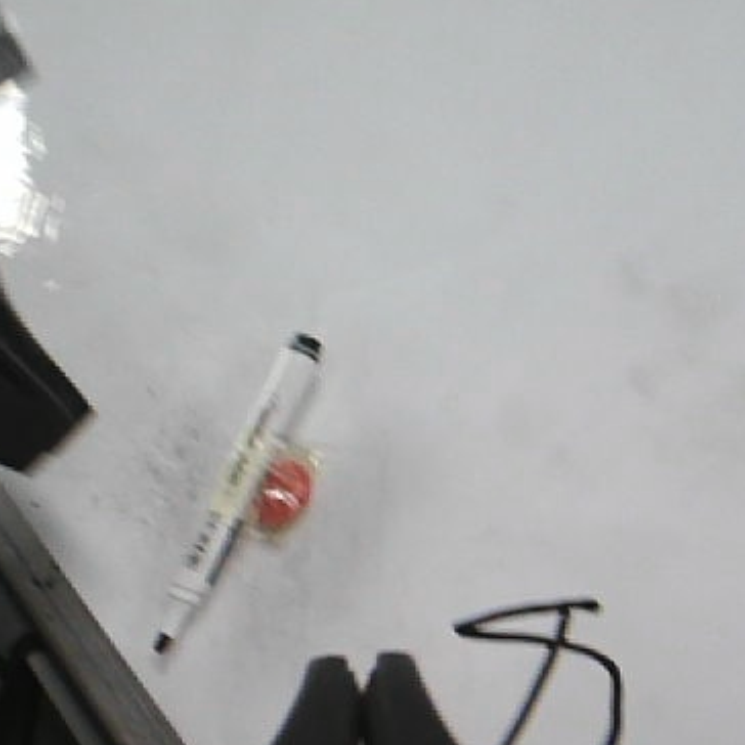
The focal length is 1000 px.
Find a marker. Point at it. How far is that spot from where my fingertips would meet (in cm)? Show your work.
Where the fingertips would meet: at (374, 726), depth ~ 11.7 cm
Marker: at (289, 383), depth ~ 41.1 cm
Ahead = object depth - fingertip depth = 41.1 - 11.7 = 29.4 cm
Right of the fingertips ~ -3.3 cm
Down from the fingertips ~ -6.1 cm
Total distance = sqrt(ahead**2 + right**2 + down**2) = sqrt(29.4**2 + (-3.3)**2 + (-6.1)**2) = 30.2 cm
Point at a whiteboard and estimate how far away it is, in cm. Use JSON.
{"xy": [649, 269], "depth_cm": 37.7}
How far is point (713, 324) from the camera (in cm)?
35.9
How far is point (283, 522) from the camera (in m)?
0.40
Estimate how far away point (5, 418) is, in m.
0.28
